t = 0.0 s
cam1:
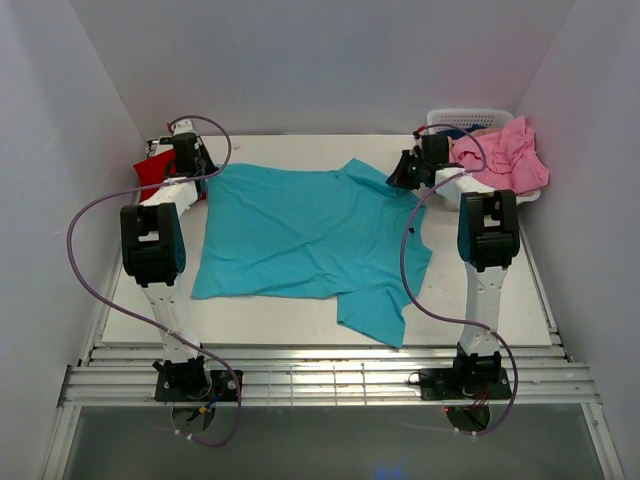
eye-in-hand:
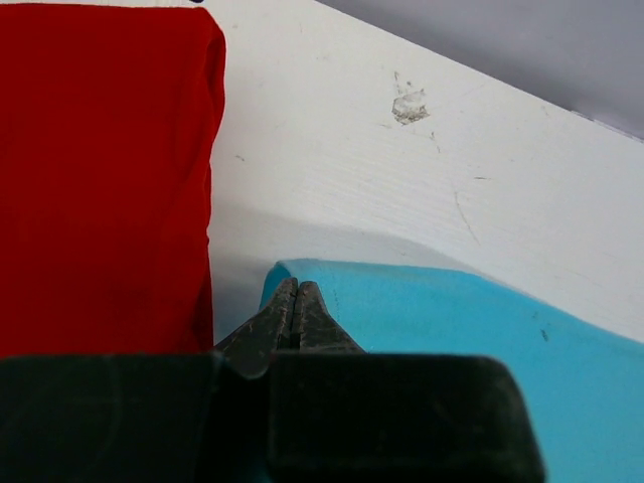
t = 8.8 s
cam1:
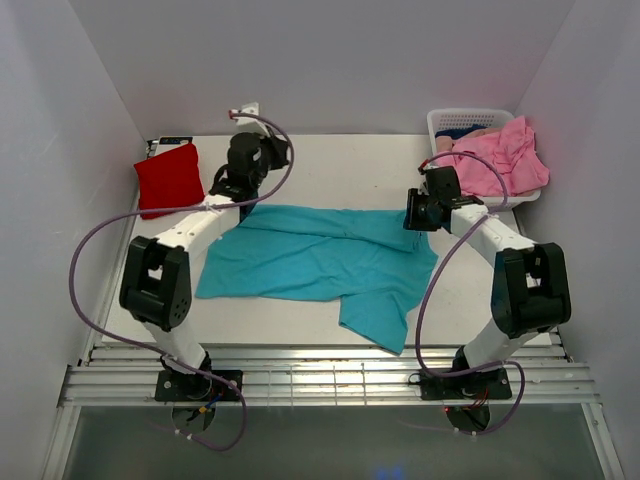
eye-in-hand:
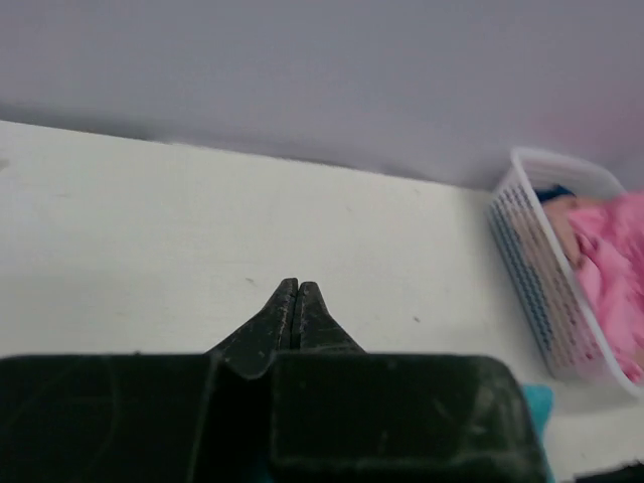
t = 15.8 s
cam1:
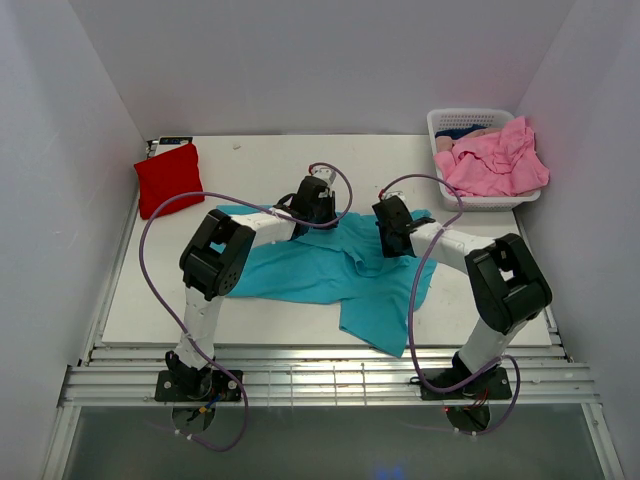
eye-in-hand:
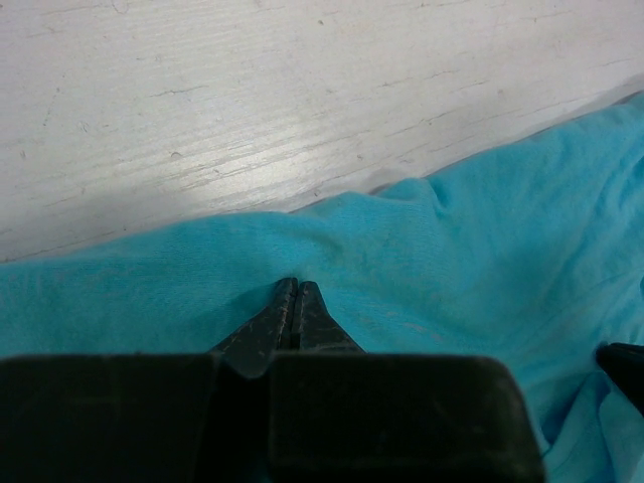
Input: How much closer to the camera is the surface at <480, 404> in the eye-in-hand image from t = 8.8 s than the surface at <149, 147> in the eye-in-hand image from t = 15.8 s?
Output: 4.1 inches
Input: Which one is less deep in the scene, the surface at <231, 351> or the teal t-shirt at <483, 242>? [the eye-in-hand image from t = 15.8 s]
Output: the surface at <231, 351>
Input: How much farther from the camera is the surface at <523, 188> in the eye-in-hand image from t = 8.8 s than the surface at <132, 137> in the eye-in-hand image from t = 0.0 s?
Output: 13.6 inches
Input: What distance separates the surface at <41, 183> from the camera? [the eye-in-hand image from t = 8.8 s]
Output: 14.5 inches
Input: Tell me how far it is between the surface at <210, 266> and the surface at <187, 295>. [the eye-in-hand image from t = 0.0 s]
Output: 1.8 inches
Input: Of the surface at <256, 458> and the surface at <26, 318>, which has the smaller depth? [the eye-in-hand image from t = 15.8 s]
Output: the surface at <256, 458>
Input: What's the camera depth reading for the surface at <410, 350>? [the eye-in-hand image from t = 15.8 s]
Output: 6.6 inches
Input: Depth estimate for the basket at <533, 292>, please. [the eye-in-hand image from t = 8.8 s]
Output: 21.2 inches
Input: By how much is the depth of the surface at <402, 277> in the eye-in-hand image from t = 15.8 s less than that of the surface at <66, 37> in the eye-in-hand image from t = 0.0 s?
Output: 1.1 inches
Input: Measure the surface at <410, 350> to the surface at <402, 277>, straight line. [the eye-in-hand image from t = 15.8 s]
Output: 1.3 inches
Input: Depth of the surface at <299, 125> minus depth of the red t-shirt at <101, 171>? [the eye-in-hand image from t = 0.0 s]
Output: 2.7 inches
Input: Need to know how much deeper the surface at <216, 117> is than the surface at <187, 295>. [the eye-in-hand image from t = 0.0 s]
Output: 1.2 inches
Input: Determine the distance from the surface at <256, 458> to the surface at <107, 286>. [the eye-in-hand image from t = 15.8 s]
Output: 3.4 inches
